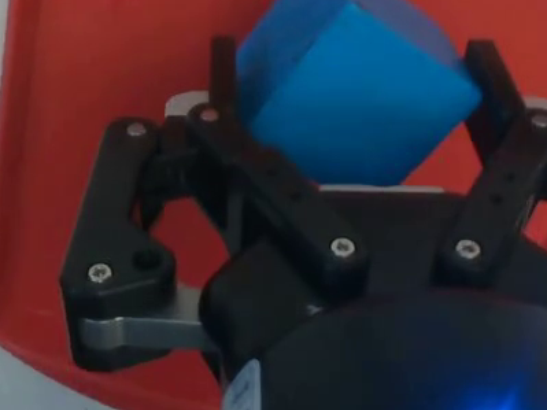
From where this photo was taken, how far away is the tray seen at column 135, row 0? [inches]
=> 12.2 inches
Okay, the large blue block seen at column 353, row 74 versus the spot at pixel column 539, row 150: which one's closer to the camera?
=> the spot at pixel column 539, row 150
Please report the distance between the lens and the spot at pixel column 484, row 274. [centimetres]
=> 13.2 centimetres
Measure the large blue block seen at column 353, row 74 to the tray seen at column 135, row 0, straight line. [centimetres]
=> 14.8 centimetres
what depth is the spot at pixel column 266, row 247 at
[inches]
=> 5.8 inches
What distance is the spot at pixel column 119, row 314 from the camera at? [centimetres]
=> 14.5 centimetres
